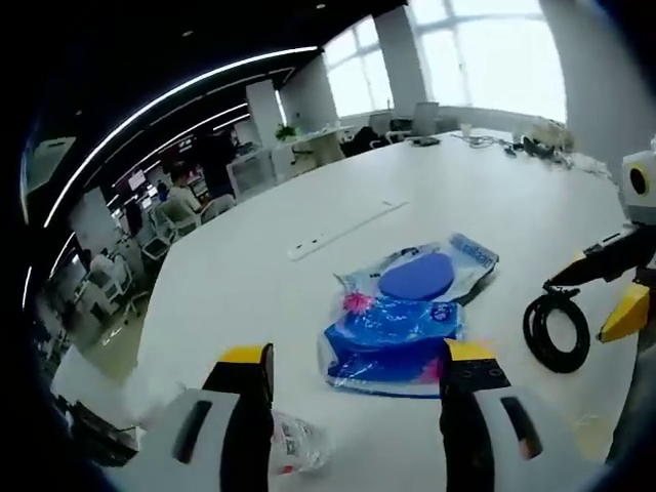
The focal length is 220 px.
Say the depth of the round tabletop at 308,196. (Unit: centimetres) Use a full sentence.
The round tabletop at 308,196 is at a depth of 67.0 cm.
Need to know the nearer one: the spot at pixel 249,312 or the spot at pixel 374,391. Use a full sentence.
Comparing how far the spot at pixel 249,312 and the spot at pixel 374,391 are from the camera, the nearer is the spot at pixel 374,391.
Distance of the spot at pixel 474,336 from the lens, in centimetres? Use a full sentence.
The spot at pixel 474,336 is at a depth of 20.3 cm.
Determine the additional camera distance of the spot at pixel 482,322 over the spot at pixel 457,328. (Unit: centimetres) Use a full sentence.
The depth of the spot at pixel 482,322 exceeds that of the spot at pixel 457,328 by 4.4 cm.
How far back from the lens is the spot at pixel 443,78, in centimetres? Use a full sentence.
In this image, the depth of the spot at pixel 443,78 is roughly 176.5 cm.
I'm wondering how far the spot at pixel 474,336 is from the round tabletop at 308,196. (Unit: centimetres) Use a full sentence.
The round tabletop at 308,196 and the spot at pixel 474,336 sit about 60.7 cm from each other.
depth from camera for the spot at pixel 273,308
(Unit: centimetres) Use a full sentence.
The spot at pixel 273,308 lies at roughly 31.5 cm from the camera.
